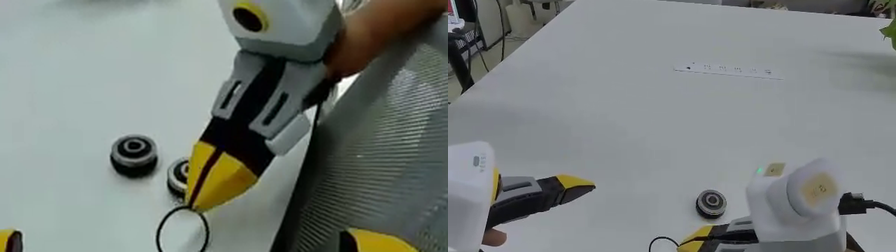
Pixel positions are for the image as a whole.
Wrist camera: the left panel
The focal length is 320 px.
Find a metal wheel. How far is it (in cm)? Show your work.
Position in the image: (135, 154)
Opposite edges: (110, 156), (157, 156)
Size in the image = 157 − 110 = 47 px
Physical size ≈ 4.3 cm
Depth = focal length × physical size / size in the image = 320 × 4.3 / 47 = 29.3 cm
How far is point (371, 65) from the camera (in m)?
0.335
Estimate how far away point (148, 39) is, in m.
0.603
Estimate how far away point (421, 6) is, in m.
0.253
